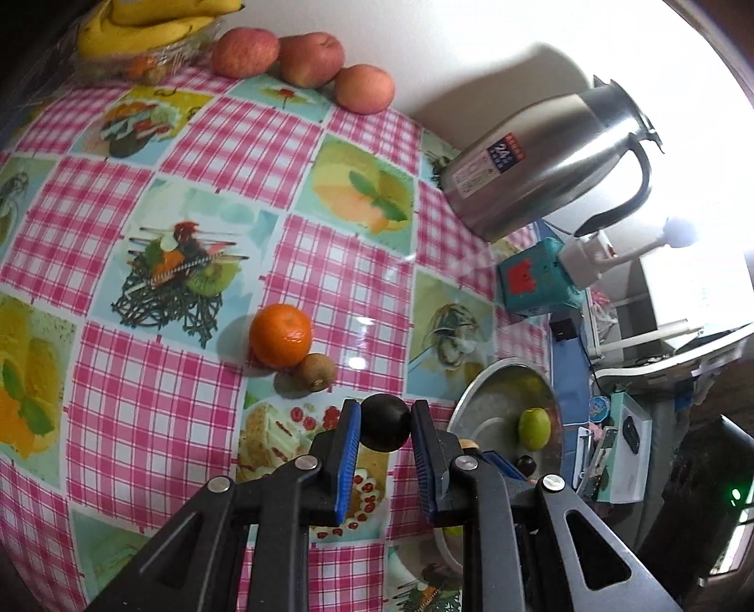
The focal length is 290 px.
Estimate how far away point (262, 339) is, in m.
0.154
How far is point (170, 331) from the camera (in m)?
0.147
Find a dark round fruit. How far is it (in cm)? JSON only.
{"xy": [386, 415], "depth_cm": 11.8}
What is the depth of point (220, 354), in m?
0.162
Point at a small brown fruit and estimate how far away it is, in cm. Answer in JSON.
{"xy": [315, 373], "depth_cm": 17.0}
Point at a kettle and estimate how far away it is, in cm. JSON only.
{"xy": [548, 154], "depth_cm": 21.6}
